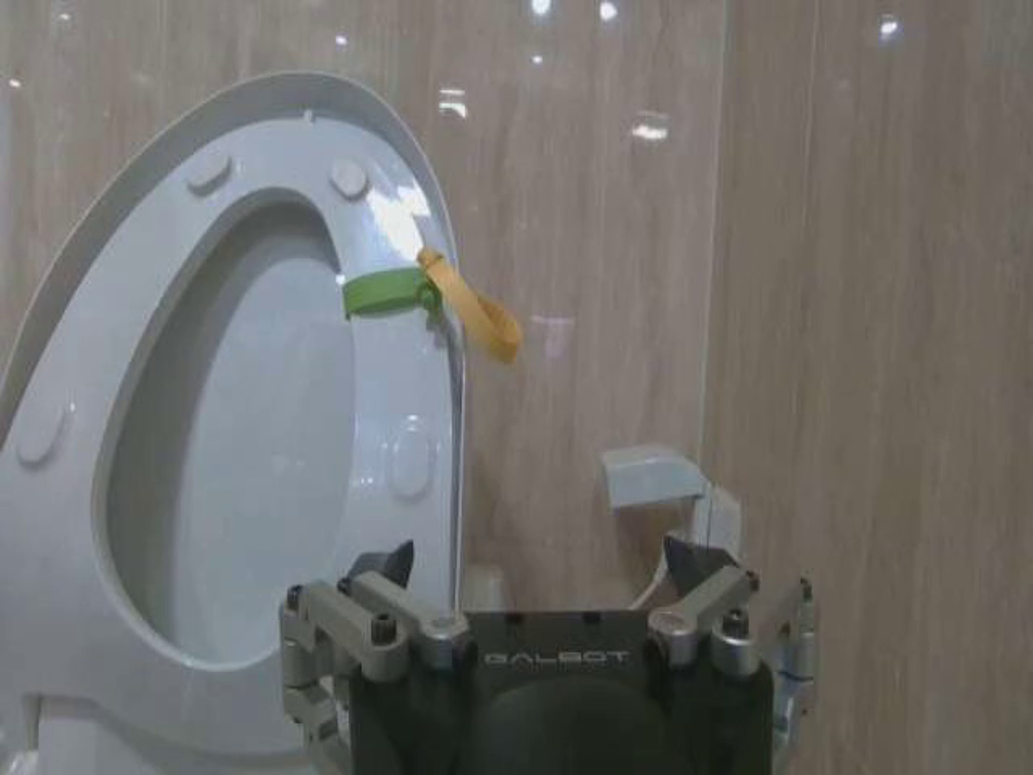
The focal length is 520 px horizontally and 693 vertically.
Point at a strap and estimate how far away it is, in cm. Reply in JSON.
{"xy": [434, 305], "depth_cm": 39.7}
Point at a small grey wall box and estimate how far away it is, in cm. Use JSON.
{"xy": [656, 475], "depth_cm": 56.8}
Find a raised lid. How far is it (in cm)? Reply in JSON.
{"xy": [241, 406], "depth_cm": 46.3}
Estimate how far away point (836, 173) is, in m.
0.471
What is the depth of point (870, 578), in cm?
37.6
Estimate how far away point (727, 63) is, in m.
0.717
